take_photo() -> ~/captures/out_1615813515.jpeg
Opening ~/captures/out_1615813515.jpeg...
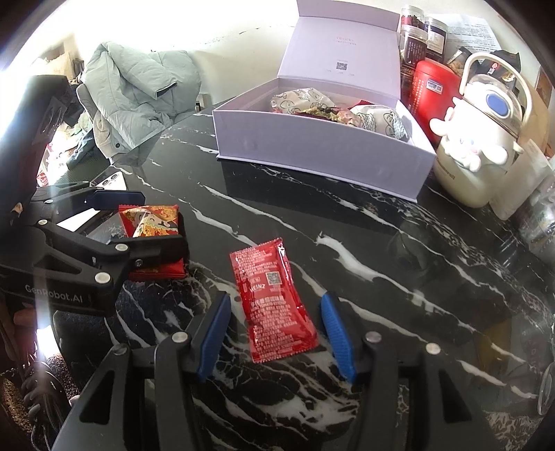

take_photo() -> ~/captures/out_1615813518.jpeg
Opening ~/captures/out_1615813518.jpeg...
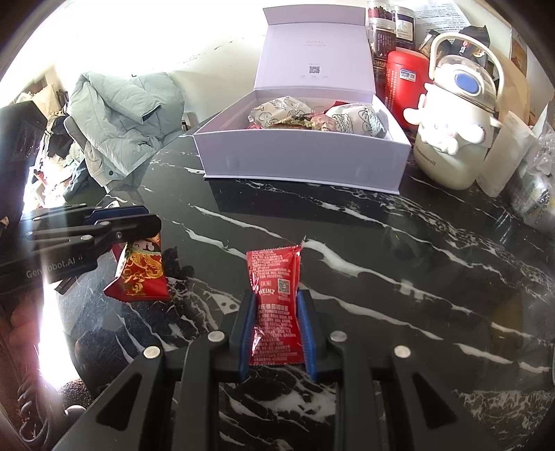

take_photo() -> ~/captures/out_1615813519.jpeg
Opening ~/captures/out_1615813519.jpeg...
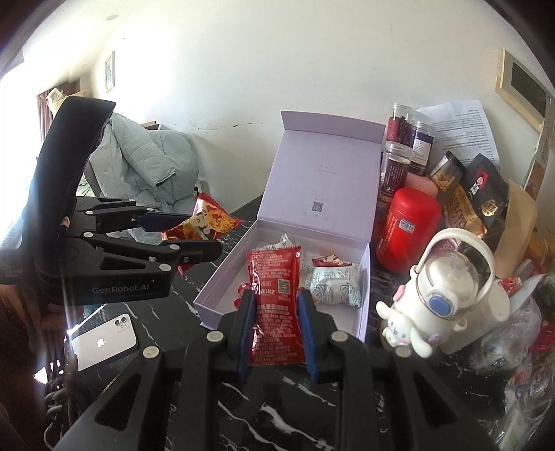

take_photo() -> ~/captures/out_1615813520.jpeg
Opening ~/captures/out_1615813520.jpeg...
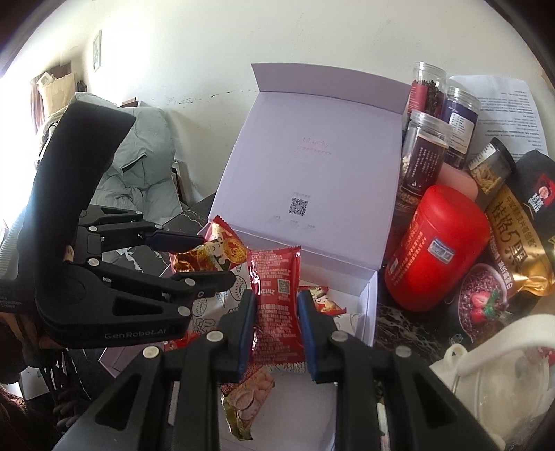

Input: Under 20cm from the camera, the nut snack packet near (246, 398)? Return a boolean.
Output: true
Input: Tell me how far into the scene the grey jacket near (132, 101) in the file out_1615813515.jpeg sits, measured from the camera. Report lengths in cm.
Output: 52.4cm
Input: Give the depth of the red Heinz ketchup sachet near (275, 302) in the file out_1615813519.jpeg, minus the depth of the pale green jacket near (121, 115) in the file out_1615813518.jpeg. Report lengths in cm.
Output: -43.0cm
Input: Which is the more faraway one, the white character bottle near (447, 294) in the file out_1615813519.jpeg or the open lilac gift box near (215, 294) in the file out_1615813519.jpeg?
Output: the open lilac gift box
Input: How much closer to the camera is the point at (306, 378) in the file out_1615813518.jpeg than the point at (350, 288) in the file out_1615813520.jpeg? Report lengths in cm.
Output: 15.0cm
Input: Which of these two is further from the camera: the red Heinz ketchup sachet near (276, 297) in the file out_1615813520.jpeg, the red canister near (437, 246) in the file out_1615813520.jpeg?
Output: the red canister
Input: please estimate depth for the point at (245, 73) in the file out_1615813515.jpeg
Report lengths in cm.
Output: 60.9cm
